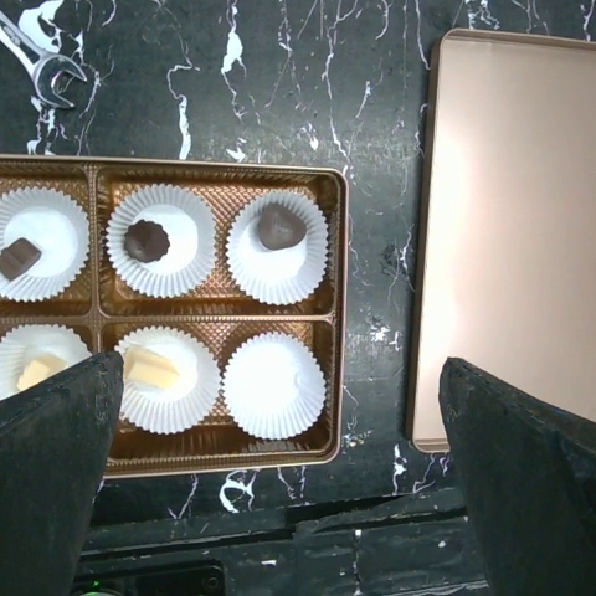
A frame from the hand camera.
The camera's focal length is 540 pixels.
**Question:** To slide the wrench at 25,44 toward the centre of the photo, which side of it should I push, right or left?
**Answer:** left

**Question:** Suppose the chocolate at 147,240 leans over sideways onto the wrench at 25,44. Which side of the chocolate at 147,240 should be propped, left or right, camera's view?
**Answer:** left

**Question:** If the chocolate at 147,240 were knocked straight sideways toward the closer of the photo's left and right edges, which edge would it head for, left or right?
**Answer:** left

